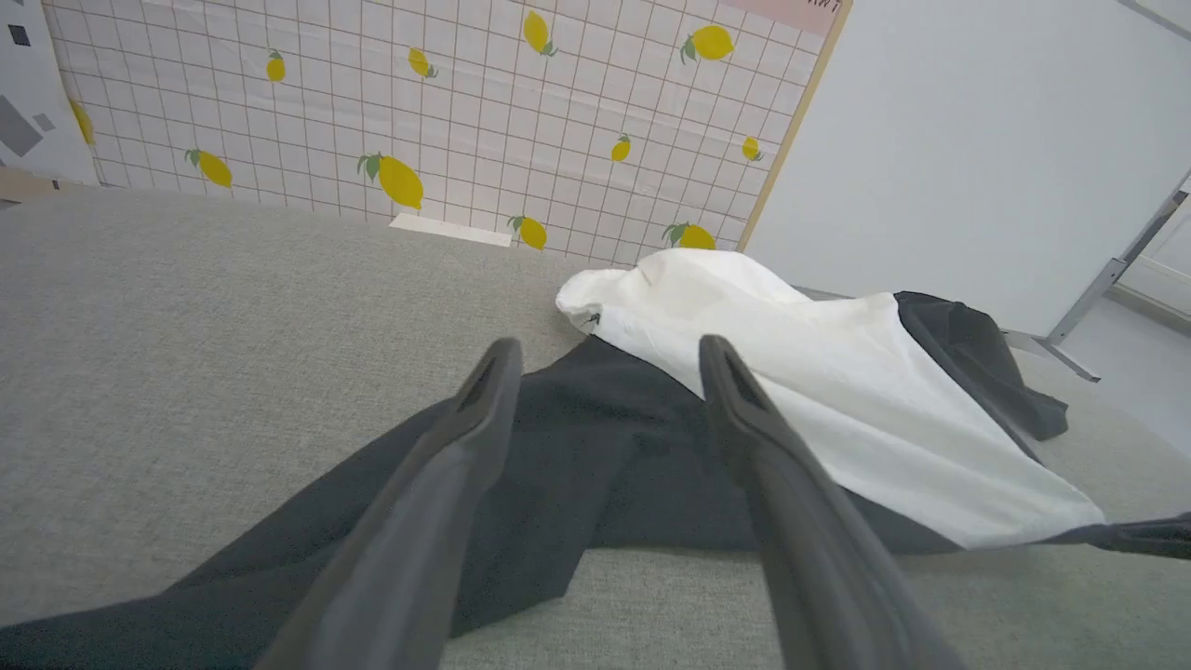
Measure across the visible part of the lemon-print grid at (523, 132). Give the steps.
True size ~ 123.7 cm
Edge pixels: (96, 132), (783, 132)
Size in the image = 783 - 96 = 687 px
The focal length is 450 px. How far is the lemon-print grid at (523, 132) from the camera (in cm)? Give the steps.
Depth = focal length * true size / size in the image = 450 * 123.7 / 687 = 81.0 cm
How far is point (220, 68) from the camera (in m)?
0.724
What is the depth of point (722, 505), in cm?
20.8
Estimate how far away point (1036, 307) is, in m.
1.245
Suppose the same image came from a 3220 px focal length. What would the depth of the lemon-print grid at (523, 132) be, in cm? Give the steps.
Depth = focal length * true size / size in the image = 3220 * 123.7 / 687 = 579.8 cm
